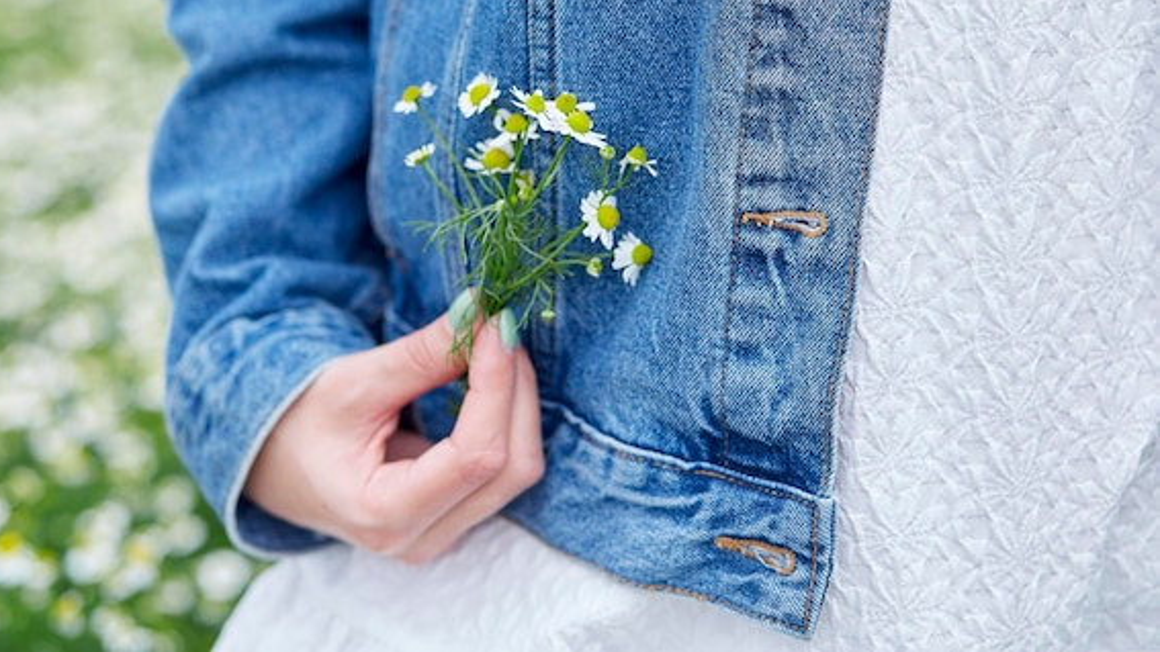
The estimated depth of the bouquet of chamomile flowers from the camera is 70.0cm.
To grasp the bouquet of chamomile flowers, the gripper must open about 7.6cm.
